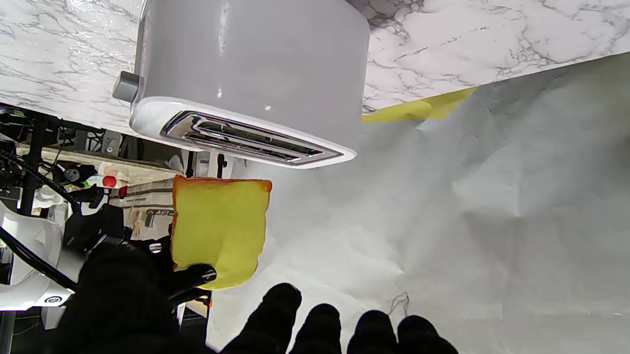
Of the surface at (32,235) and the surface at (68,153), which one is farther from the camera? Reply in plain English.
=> I think the surface at (68,153).
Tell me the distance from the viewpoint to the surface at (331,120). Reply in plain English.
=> Around 29.8 cm.
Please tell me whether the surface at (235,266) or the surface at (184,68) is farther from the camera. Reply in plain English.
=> That's the surface at (235,266).
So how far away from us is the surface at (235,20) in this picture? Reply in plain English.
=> Close to 24.2 cm.
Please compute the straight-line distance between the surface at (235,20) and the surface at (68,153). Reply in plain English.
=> ~152.1 cm
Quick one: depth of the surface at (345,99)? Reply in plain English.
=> That's 31.3 cm.
